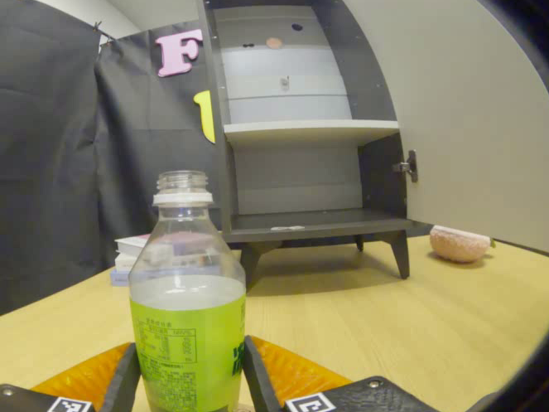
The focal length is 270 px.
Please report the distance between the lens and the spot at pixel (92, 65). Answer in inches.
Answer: Around 38.8 in.
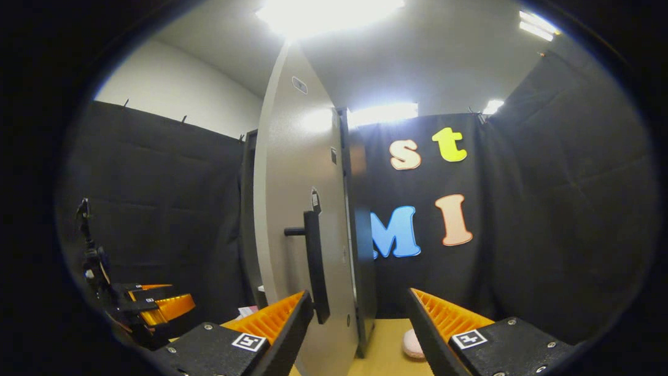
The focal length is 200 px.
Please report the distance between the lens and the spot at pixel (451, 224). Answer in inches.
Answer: Around 31.3 in.
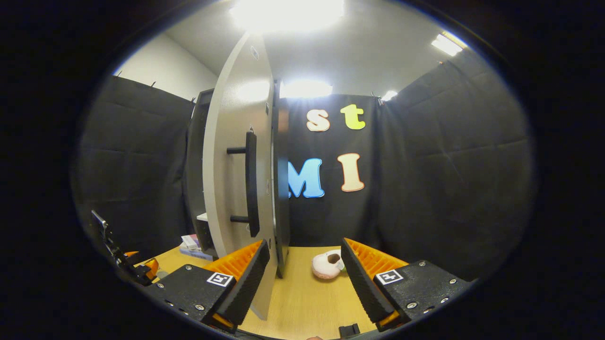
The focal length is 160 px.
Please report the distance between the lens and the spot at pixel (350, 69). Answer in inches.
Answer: Around 61.8 in.
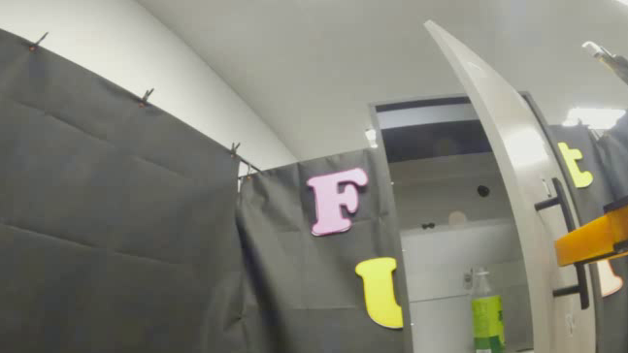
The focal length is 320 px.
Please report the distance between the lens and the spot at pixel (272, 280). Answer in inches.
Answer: Around 47.9 in.
